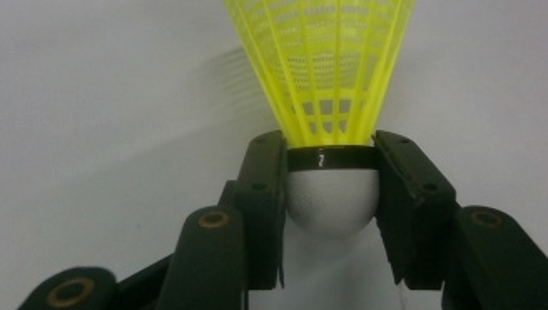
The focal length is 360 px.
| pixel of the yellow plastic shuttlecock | (x=324, y=47) |
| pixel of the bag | not in view |
